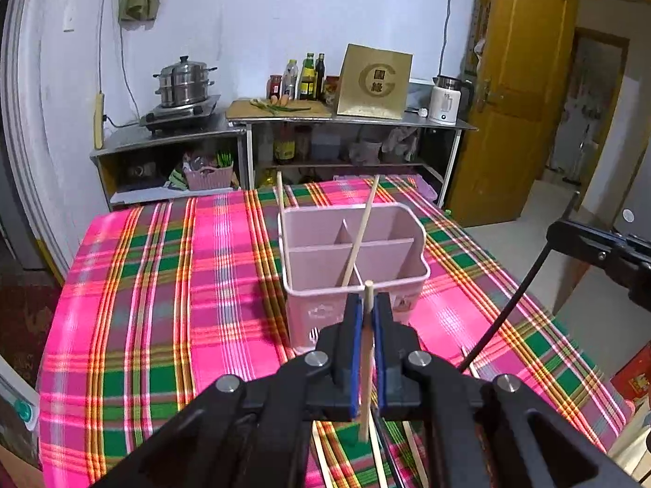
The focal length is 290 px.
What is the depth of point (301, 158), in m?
1.521
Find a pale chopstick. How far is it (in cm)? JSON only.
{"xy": [358, 244], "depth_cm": 29.0}
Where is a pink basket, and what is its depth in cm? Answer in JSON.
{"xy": [319, 233], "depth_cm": 32.7}
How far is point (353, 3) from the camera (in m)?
1.213
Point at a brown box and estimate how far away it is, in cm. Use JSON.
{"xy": [373, 81], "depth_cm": 109.5}
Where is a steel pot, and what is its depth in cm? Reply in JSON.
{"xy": [183, 81], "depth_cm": 92.6}
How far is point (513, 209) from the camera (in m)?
2.042
